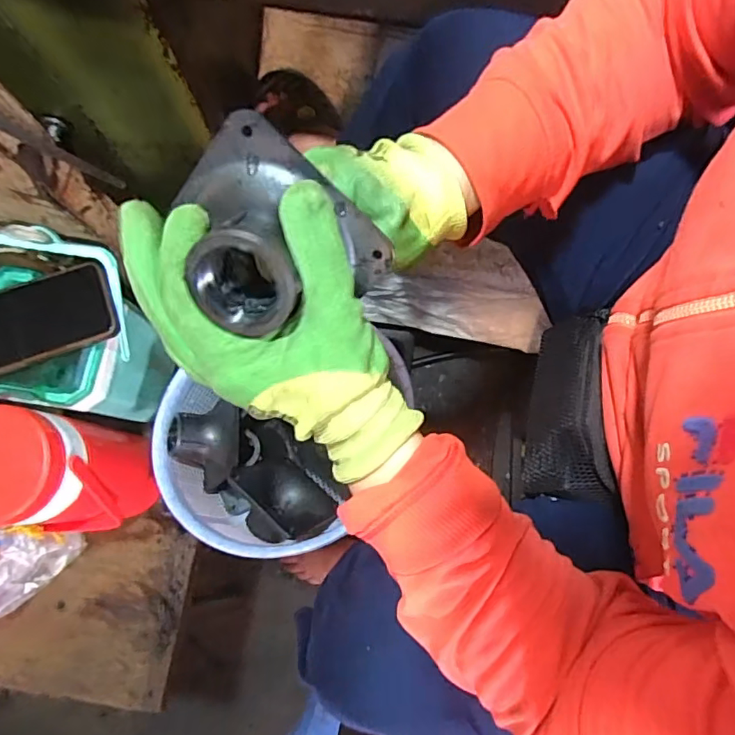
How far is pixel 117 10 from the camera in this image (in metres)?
0.56

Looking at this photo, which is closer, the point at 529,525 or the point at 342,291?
the point at 342,291

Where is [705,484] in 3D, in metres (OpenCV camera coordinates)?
(0.136, 0.047, 0.190)

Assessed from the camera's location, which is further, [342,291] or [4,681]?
[4,681]

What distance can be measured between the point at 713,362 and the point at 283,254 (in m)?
0.19

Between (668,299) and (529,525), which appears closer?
(668,299)

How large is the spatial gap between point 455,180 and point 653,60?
0.14m

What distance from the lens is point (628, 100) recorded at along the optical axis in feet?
1.02

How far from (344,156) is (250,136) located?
1.80 inches

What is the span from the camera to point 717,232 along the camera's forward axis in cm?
23.4

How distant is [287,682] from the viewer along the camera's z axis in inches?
38.89

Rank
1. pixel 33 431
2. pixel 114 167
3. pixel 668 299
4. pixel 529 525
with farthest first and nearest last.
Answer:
pixel 114 167 → pixel 33 431 → pixel 529 525 → pixel 668 299

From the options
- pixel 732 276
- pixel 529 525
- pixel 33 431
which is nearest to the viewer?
pixel 732 276

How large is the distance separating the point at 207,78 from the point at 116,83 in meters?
0.14

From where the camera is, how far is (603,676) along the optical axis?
0.21 metres

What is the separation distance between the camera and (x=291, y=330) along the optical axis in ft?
0.81

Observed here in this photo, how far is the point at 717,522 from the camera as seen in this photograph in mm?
177

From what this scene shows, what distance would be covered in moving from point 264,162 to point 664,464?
225 millimetres

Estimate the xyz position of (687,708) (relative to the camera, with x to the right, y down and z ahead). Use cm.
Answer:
(11.7, 12.5, 16.7)

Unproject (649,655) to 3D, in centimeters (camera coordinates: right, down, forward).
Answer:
(12.4, 12.6, 20.4)

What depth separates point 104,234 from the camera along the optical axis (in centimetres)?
54.4

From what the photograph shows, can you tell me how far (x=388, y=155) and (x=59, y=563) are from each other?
2.067 ft

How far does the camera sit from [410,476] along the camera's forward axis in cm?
25.3
